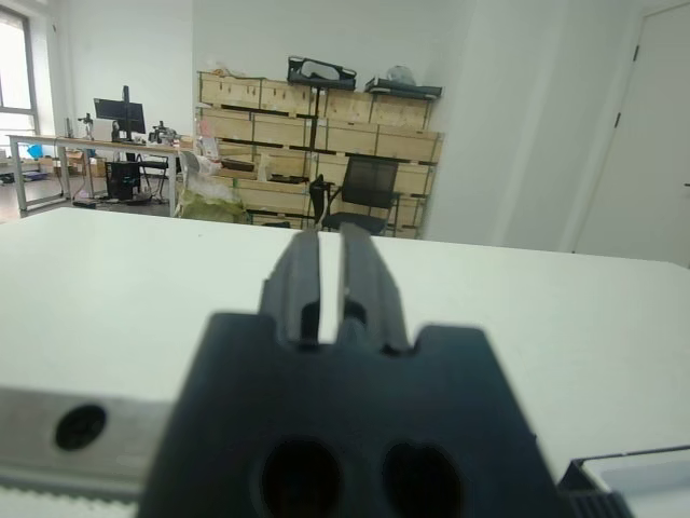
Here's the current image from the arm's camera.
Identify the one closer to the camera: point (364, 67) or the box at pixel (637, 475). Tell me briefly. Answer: The box at pixel (637, 475) is in front.
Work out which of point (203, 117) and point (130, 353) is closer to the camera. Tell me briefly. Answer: Point (130, 353), I think.
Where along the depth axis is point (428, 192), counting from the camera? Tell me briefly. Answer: Estimated at 2.44m.
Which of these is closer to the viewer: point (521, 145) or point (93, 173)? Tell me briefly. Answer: Point (521, 145), by the look of it.
